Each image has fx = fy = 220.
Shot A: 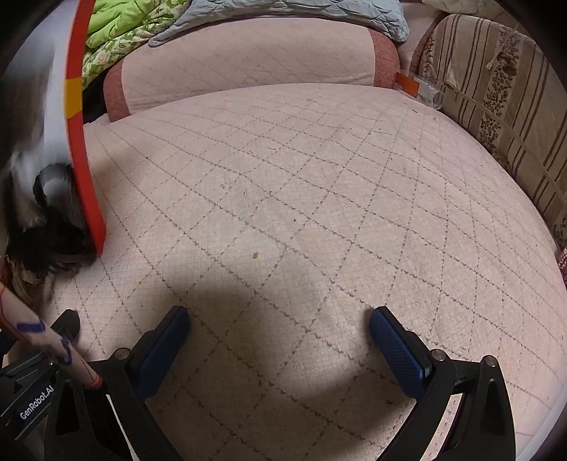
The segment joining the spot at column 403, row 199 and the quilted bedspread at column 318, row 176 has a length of 76 mm.
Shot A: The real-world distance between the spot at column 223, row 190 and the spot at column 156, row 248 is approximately 71 mm.
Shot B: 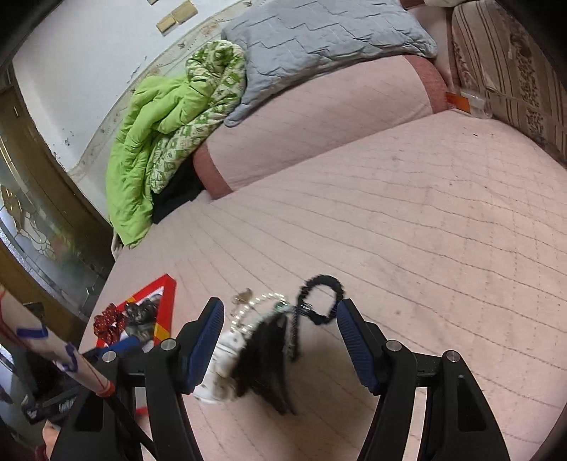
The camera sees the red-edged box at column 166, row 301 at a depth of 335 mm.
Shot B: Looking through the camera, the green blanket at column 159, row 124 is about 554 mm away.
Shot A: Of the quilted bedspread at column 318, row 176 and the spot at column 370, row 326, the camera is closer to the spot at column 370, row 326.
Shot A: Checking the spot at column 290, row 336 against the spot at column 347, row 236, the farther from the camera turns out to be the spot at column 347, row 236.
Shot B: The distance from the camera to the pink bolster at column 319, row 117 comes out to 467 mm.
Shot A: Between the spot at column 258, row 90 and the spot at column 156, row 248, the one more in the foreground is the spot at column 156, row 248.
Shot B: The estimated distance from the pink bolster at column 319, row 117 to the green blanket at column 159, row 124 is 503 mm.
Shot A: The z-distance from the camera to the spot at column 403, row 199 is 159 mm.
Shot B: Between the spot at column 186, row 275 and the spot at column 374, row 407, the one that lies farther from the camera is the spot at column 186, row 275.
